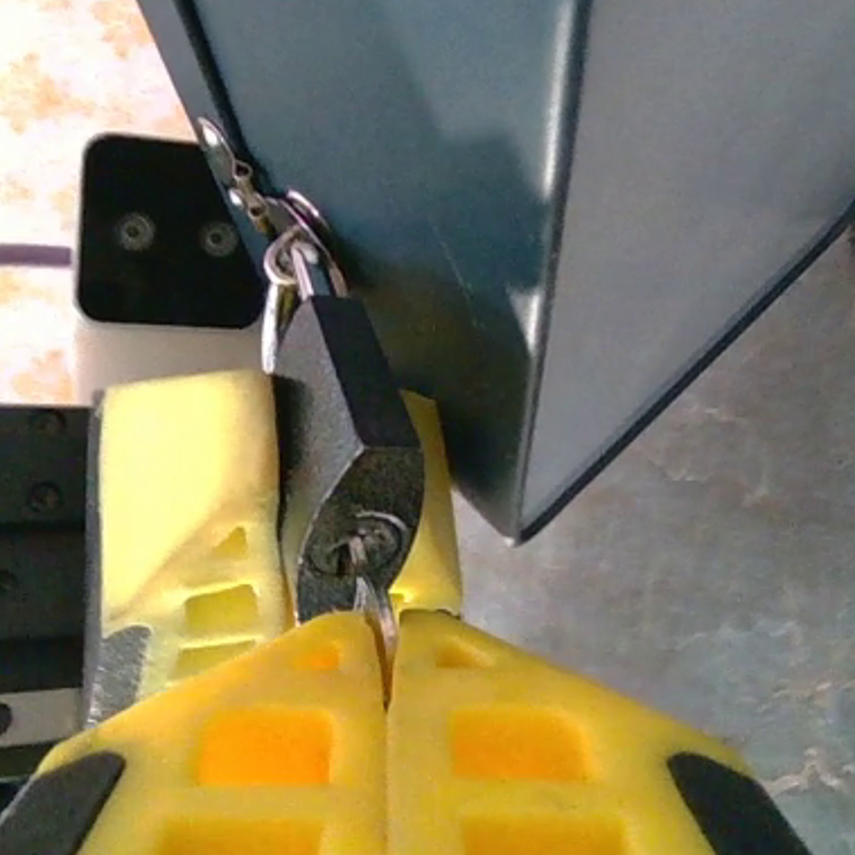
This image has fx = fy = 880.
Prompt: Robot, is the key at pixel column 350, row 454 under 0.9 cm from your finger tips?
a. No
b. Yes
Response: a.

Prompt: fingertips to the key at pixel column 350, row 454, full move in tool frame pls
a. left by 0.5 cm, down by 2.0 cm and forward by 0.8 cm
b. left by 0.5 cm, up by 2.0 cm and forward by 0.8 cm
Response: b.

